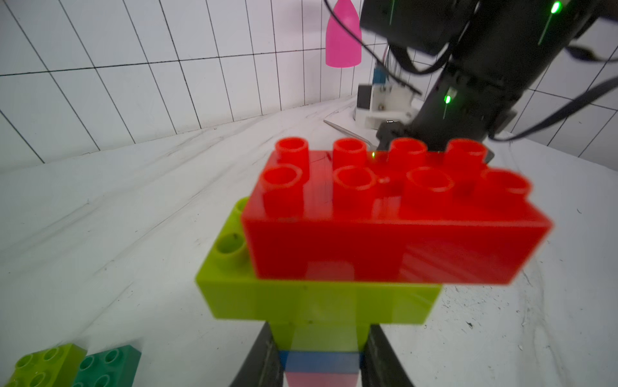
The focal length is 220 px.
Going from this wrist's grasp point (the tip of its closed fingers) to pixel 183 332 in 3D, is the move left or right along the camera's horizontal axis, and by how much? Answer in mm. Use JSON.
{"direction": "left", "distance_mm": 122}

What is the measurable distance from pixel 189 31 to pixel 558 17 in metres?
0.520

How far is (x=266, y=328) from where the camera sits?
84 millimetres

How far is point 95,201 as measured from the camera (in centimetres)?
30.5

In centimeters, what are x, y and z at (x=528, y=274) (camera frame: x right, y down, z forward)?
(24.4, 8.9, 25.4)

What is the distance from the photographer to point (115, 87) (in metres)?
0.393

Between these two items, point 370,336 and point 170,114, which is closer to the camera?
point 370,336

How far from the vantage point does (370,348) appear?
77 mm

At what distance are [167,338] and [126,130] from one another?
0.420 m

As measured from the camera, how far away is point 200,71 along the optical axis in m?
0.452

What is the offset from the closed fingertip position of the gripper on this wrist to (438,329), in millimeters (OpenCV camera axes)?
(112, 69, 111)

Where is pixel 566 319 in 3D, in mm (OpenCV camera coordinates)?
(250, 119, 219)

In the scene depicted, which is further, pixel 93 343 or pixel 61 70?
pixel 61 70

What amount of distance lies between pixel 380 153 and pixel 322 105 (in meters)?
0.585

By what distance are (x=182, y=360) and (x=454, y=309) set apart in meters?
0.254

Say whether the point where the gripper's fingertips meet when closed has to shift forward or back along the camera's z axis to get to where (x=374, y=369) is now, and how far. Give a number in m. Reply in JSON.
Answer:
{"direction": "back", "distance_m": 0.024}

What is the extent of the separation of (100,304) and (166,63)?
40.2 centimetres

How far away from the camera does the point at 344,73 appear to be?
0.657m

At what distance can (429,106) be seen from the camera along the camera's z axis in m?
0.174

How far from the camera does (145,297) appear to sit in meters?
0.214

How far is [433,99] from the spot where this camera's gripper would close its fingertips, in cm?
16.8

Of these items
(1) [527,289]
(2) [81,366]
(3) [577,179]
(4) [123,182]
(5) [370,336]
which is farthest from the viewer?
(3) [577,179]

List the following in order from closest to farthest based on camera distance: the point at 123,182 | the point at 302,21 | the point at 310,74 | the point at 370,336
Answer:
the point at 370,336, the point at 123,182, the point at 302,21, the point at 310,74

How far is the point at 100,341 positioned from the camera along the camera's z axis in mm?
185

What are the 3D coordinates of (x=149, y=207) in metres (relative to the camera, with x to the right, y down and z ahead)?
(-0.237, 0.017, 0.300)

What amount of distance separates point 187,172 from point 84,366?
258 millimetres

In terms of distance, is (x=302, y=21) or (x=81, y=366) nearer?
(x=81, y=366)
